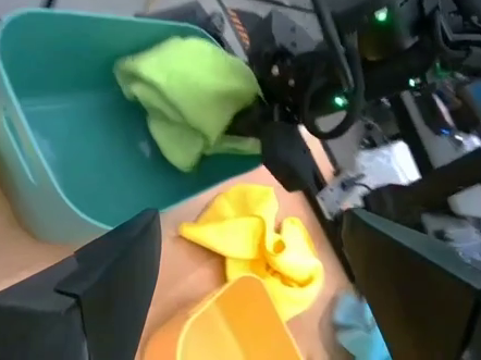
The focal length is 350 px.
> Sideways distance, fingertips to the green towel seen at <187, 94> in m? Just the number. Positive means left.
0.044
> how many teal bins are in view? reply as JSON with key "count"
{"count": 1}
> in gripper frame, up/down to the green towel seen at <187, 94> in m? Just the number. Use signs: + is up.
0.005
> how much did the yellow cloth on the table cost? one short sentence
I can't tell the yellow cloth's price from a photo.
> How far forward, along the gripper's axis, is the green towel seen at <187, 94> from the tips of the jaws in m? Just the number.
0.253
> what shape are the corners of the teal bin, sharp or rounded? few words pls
Rounded corners
